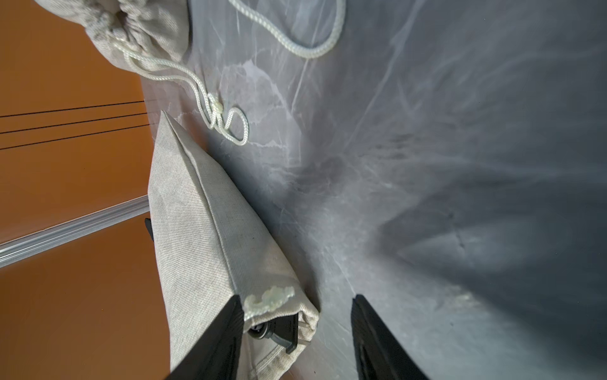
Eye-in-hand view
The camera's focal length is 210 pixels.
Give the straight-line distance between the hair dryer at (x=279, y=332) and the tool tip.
9.2 cm
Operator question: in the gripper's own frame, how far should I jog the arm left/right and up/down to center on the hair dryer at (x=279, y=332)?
left: 1.4 cm, down: 8.3 cm
